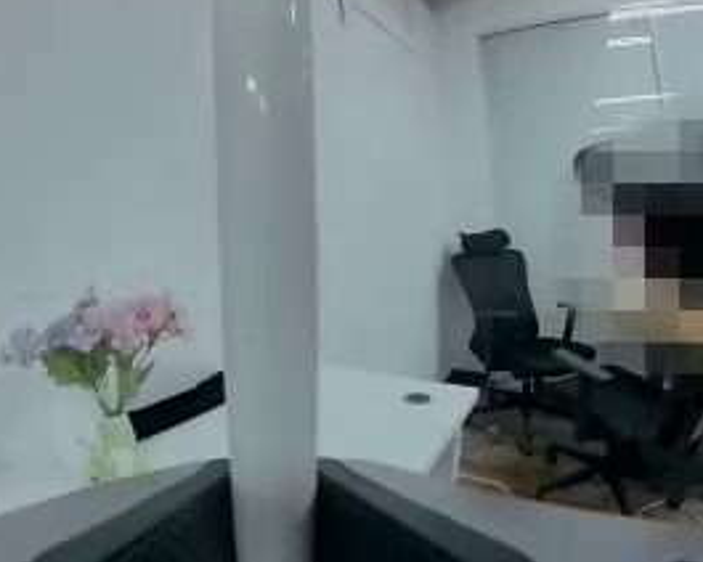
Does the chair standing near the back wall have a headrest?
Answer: Yes, it does.
Does the camera see the point at (537, 406) at a greater distance than the point at (258, 117)? True or false?
Answer: true
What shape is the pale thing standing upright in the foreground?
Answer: It is shaped like a long, straight cylinder.
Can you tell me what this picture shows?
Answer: It shows an office-like room with a white table, a vase of pink and purple flowers, black chairs, a pixelated area on the right, and a pale upright pole close to the camera.
the depth at the point at (518, 94)?
Answer: Maybe 2.30 metres.
how far between the point at (258, 117) and the point at (537, 406)
Answer: approx 2.34 metres
